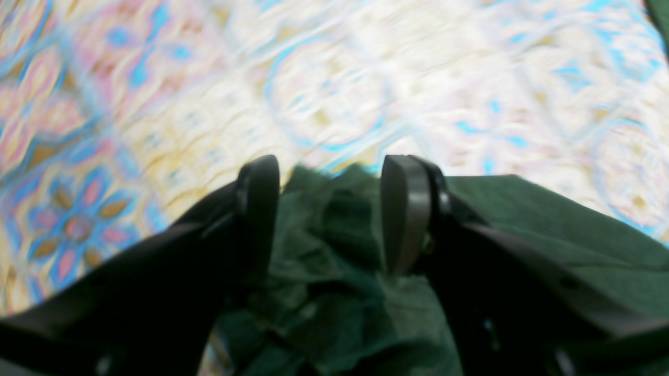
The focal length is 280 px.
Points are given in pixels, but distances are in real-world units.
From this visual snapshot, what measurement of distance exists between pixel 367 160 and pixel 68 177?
18.8cm

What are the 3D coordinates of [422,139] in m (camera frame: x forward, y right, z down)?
(0.200, 0.058, -0.037)

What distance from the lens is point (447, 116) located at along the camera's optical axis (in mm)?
205

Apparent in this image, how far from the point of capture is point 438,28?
0.709ft

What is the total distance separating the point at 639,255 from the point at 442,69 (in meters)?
0.20

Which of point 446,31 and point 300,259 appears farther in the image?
point 446,31

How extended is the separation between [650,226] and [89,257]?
0.39 m

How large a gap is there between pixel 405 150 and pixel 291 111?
8.3 cm

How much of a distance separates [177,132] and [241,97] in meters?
0.05

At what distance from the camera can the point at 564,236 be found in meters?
0.20

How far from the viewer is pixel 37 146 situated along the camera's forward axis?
17.3 centimetres

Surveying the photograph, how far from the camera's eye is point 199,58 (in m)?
0.19

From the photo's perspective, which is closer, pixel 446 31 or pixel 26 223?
pixel 26 223

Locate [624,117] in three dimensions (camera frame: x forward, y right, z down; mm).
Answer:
(220, 225, -58)

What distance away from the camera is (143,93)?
18.5 centimetres

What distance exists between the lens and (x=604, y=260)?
0.646 feet

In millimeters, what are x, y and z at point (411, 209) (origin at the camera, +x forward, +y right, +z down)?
(85, 21, 5)

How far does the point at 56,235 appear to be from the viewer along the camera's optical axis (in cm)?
16.7

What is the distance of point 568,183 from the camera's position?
207 millimetres

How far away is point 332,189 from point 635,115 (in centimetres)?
25.0

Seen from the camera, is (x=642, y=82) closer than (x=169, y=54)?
No
